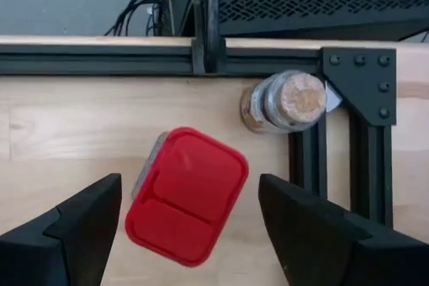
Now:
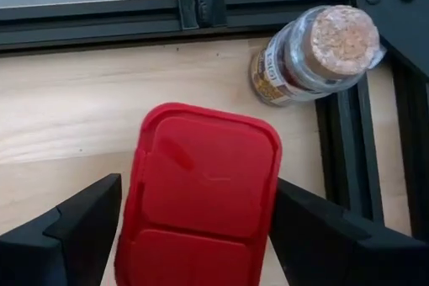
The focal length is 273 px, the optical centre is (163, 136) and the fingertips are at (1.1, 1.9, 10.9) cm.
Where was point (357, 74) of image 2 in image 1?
[309, 122]
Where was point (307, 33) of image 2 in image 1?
[279, 90]
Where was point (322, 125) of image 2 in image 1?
[291, 150]
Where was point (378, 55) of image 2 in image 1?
[335, 102]
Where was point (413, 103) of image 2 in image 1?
[359, 139]
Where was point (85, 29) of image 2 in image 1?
[120, 65]
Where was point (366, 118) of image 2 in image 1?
[322, 147]
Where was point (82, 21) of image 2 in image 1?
[118, 58]
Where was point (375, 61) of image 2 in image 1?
[332, 107]
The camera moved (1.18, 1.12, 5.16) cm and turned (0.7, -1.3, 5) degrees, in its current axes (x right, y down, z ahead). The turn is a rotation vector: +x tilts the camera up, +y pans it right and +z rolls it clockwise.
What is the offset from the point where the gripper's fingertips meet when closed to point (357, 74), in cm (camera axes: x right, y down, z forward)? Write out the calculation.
Same point in image 1: (309, 122)
Lens distortion: small
Corrected for the turn = (309, 122) rotated by (-0.7, 1.3, -5) degrees = (315, 112)
Parallax in x = 315 - 357 = -42 px
Pixels from centre = 315 - 163 = 152 px
Depth = (focal length * move right - pixels from centre * move ahead) / parallax = (273 * 1.18 - 152 * 5.16) / (-42) = (322.14 - 784.32) / (-42) = -462.18 / (-42) = 11.0 cm
Right of the camera = (x - centre x) * depth / focal length = (357 - 163) * 11.0 / 273 = 7.8 cm
Down from the camera = (y - centre y) * depth / focal length = (74 - 136) * 11.0 / 273 = -2.5 cm
From the fingertips = (right, down, depth) - fingertips = (7.8, -2.5, 11.0) - (1.1, 1.9, 10.9) = (6.7, -4.4, 0.1) cm
Between the fingers? no
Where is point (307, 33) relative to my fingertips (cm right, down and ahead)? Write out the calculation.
Same point in image 1: (279, 90)
Lens distortion: small
Corrected for the turn = (279, 90) rotated by (-0.7, 1.3, -5) degrees = (282, 83)
Parallax in y = 83 - 33 = 50 px
Pixels from centre = 83 - 136 = -53 px
Depth = (focal length * move down - pixels from centre * move ahead) / parallax = (273 * 1.12 - (-53) * 5.16) / 50 = (305.76 - (-273.48)) / 50 = 579.24 / 50 = 11.6 cm
Right of the camera = (x - centre x) * depth / focal length = (307 - 163) * 11.6 / 273 = 6.1 cm
Down from the camera = (y - centre y) * depth / focal length = (33 - 136) * 11.6 / 273 = -4.4 cm
From the fingertips = (right, down, depth) - fingertips = (6.1, -4.4, 11.6) - (1.1, 1.9, 10.9) = (5.0, -6.3, 0.7) cm
Between the fingers? no
